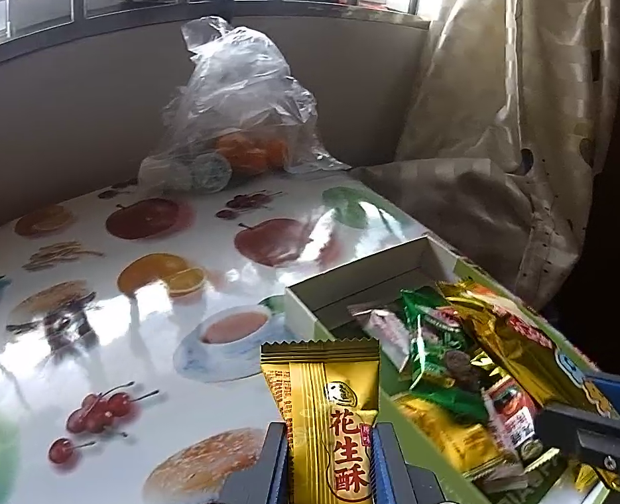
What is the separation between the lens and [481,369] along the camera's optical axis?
0.837 ft

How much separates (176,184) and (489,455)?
413mm

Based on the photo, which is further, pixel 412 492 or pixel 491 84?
pixel 491 84

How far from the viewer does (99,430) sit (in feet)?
0.703

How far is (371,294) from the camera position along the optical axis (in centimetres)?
33.2

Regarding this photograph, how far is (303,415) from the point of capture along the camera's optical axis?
0.110m

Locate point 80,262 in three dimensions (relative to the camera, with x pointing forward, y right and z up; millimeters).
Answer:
(352, -222, -1)

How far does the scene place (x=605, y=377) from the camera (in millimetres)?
132

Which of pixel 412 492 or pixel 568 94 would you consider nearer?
pixel 412 492

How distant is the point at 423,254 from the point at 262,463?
11.66 inches

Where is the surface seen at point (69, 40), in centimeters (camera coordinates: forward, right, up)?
(39.7, -29.6, 28.1)

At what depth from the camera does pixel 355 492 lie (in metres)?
0.094

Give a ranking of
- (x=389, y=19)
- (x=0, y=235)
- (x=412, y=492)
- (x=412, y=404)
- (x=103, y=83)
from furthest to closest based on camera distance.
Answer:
(x=389, y=19) → (x=103, y=83) → (x=0, y=235) → (x=412, y=404) → (x=412, y=492)

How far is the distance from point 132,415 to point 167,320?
0.086 m

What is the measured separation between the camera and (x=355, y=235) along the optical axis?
0.410 meters

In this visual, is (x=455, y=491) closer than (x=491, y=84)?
Yes

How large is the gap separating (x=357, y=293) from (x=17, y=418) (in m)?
0.280

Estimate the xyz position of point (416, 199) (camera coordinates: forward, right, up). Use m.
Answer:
(0.652, 0.173, 0.089)

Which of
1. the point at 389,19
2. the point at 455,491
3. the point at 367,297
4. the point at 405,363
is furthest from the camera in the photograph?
the point at 389,19

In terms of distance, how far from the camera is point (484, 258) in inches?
24.73

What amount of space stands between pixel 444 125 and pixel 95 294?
2.088 feet

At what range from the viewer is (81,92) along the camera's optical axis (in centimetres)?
43.4

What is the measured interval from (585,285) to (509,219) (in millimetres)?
317
